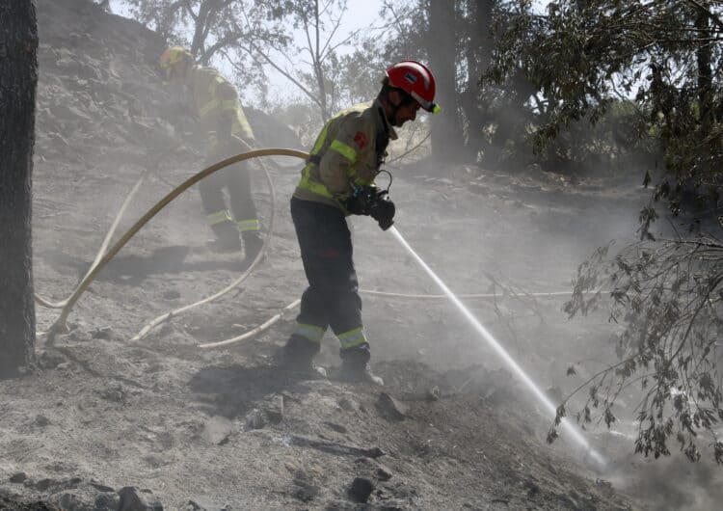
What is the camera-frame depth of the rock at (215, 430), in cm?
363.5
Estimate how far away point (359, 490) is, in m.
3.109
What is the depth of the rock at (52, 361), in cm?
417.6
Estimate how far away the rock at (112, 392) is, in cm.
384.2
